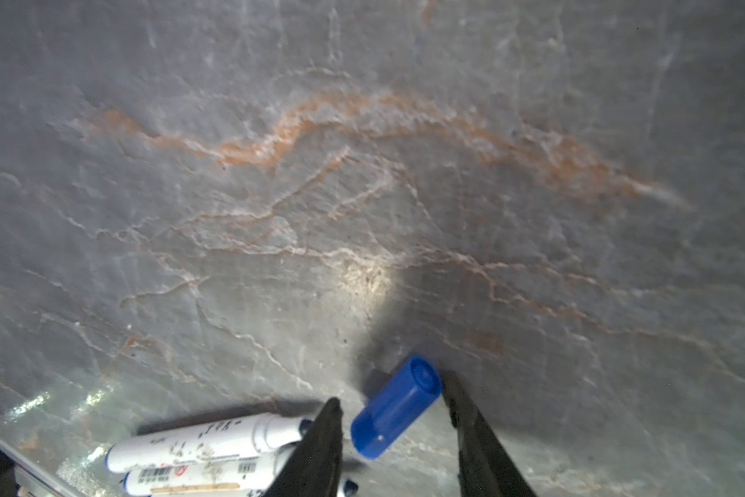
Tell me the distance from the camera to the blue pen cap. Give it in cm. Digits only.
8.7
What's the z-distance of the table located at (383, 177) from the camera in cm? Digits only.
7.9
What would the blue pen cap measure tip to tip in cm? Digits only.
3.3
